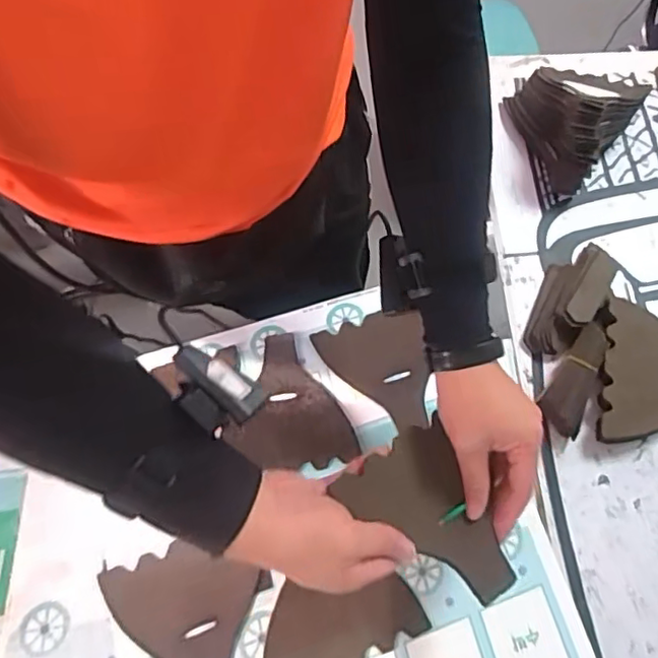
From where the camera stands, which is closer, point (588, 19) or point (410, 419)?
point (410, 419)

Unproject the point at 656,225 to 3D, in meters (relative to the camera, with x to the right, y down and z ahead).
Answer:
(0.402, -0.126, 0.660)

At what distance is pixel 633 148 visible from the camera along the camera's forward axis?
706 millimetres

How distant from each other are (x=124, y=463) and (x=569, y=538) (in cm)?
40.4

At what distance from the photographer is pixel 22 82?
0.292 m

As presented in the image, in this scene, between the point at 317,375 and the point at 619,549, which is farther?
the point at 317,375

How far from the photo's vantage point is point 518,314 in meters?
0.653

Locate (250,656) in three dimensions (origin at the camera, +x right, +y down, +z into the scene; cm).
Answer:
(-5.9, 27.9, 59.7)

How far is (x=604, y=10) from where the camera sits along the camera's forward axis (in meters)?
1.995

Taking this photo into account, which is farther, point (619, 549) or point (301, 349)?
point (301, 349)

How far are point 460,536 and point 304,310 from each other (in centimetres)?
30.3

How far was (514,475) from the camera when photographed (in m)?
0.474

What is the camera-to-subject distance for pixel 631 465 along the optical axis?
588 millimetres

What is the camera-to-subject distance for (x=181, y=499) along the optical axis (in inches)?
16.96

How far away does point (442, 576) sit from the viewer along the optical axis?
0.585 m

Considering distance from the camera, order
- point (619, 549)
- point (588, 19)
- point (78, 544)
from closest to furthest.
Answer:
point (619, 549) → point (78, 544) → point (588, 19)

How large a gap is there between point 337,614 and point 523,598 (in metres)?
0.169

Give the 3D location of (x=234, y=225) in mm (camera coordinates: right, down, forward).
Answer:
(-79, -96, 546)

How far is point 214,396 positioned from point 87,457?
0.082m

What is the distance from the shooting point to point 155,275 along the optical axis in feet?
1.876

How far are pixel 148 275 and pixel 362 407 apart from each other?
0.808 feet

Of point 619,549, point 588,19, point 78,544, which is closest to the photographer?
point 619,549

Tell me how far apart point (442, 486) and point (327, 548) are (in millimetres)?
115
